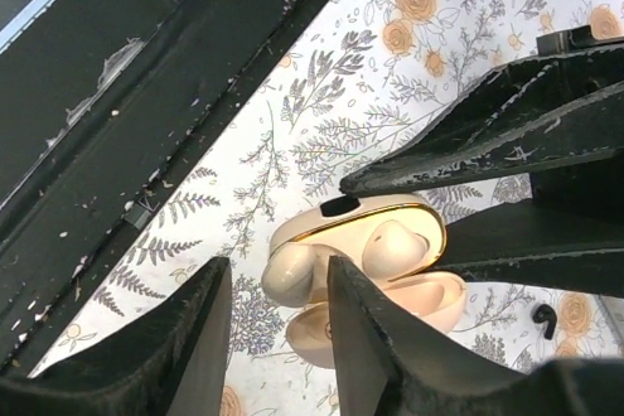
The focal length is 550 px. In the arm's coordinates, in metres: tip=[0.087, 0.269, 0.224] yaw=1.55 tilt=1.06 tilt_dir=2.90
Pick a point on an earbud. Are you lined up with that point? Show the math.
Earbud: pixel (396, 247)
Spot straight below the gripper: (274, 270)
Offset right in the image ≈ 0.031 m
Offset up in the image ≈ 0.006 m
Image right, in the arm's axes = (cos(yaw), sin(yaw)) = (cos(1.55), sin(1.55)) = (0.021, 1.000)
Image up, in the arm's axes = (-sin(yaw), cos(yaw)) = (-1.000, 0.021)
Move = offset right · image right + offset up · image up = 0.031 · (0.021, 1.000) + 0.006 · (-1.000, 0.021) = (-0.005, 0.031) m
New position = tip + move = (0.087, 0.269) + (-0.005, 0.031) = (0.082, 0.300) m
Distance to move = √((-0.005)² + 0.031²) = 0.031 m
Lined up (within 0.02 m)? 0.031 ≥ 0.02, so no
